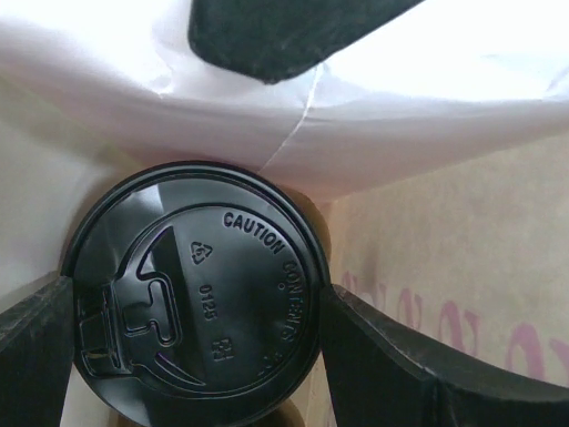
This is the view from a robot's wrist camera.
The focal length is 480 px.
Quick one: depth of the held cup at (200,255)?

142 millimeters

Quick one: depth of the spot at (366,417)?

106 millimeters

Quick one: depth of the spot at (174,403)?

137 millimeters

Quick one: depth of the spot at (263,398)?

144 millimeters

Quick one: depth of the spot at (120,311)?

135 millimeters

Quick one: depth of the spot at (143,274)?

138 millimeters

